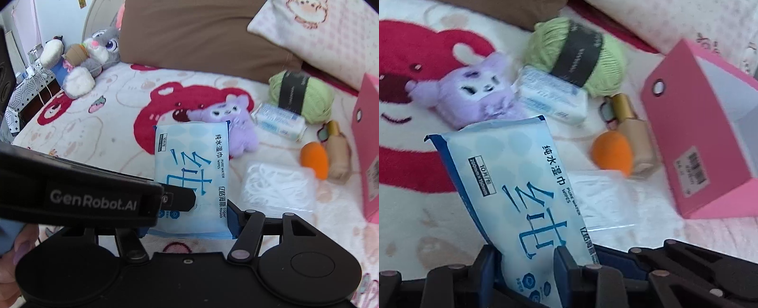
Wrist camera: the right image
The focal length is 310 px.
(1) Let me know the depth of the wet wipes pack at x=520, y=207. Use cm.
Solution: Depth: 15.0 cm.
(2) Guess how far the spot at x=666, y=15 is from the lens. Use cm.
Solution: 48.1 cm.
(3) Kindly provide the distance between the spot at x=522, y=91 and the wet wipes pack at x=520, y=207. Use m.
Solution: Best guess: 0.187 m.
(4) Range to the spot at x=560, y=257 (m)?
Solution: Somewhere near 0.127 m.
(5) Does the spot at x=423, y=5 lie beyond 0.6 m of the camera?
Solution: No.
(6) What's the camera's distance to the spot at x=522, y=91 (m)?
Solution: It's about 0.312 m away.
